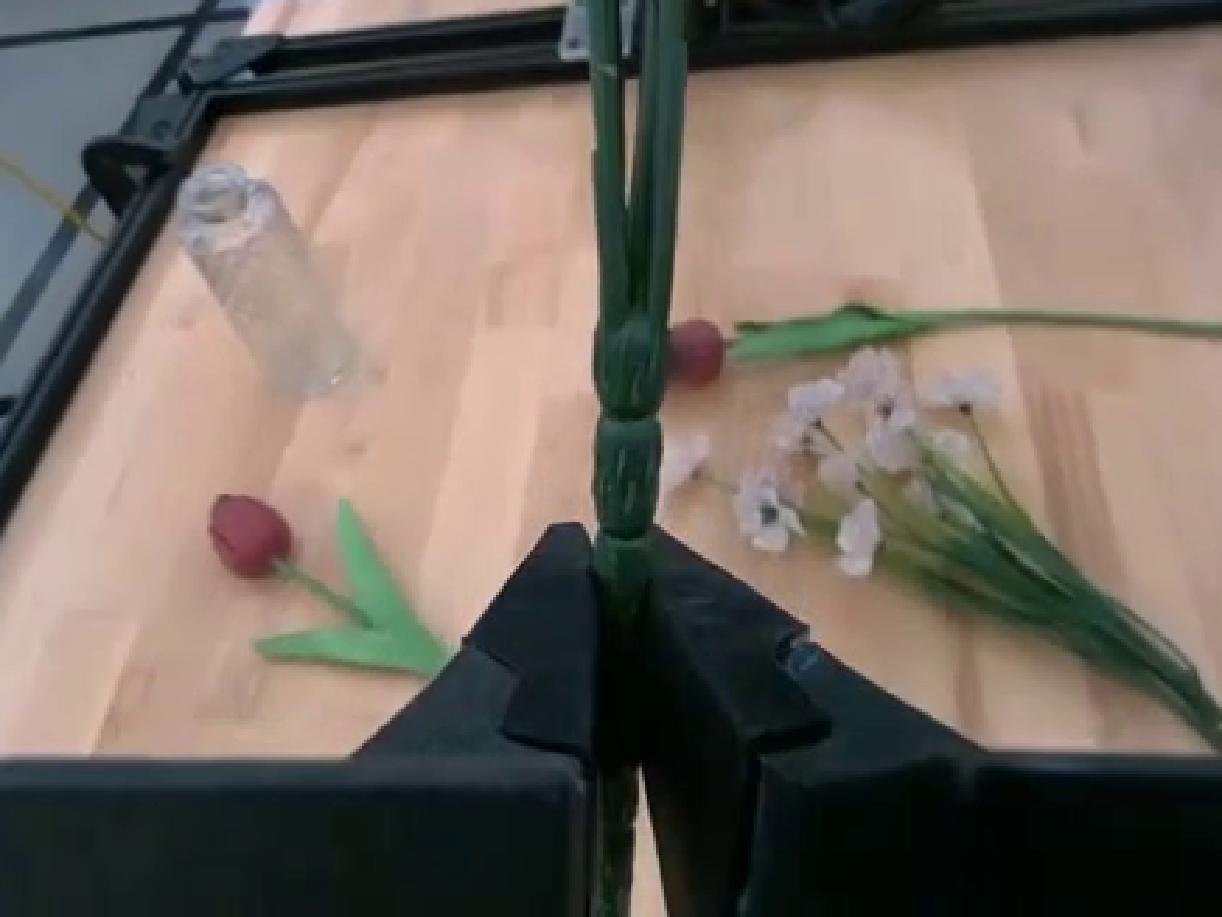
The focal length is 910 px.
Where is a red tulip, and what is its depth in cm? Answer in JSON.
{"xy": [248, 528], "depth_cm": 44.6}
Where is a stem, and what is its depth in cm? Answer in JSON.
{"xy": [287, 567], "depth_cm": 45.0}
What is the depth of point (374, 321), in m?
0.55
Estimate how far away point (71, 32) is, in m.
2.82
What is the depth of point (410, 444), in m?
0.49
